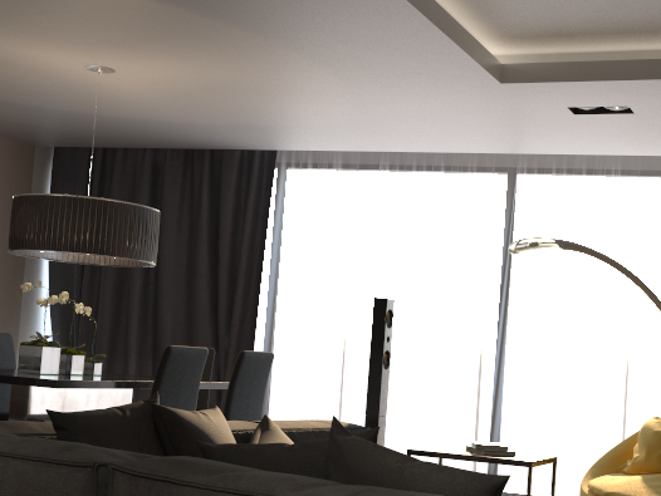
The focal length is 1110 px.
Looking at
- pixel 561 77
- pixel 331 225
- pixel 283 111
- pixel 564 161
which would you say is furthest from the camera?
pixel 331 225

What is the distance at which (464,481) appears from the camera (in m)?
2.45

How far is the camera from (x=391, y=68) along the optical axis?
588cm

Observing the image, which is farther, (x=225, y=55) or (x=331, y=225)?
(x=331, y=225)

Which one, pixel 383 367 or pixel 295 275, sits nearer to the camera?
pixel 383 367

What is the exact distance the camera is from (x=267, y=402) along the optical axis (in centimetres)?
881

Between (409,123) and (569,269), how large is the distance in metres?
1.81

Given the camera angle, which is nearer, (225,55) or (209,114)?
(225,55)

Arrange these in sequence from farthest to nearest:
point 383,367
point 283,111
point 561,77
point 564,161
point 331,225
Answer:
point 331,225 > point 564,161 > point 283,111 > point 561,77 > point 383,367

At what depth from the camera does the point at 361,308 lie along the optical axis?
867 centimetres

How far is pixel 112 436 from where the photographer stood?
3.59 m

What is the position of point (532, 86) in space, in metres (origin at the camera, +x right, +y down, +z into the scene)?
(1.09, -0.88, 5.96)

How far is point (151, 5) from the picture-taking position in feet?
17.0

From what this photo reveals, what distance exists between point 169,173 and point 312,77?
314cm

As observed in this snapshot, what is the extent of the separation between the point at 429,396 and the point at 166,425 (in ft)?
15.8

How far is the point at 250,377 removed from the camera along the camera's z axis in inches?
244

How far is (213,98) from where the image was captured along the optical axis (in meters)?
6.98

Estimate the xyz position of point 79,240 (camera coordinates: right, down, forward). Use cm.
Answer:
(-132, -4, 600)

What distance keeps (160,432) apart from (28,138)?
5718 mm

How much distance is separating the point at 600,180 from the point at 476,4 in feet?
10.3

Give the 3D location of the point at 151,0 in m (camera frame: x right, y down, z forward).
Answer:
(-0.79, -1.11, 5.12)

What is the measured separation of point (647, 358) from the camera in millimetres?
7780

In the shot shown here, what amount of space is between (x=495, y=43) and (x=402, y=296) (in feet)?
9.93
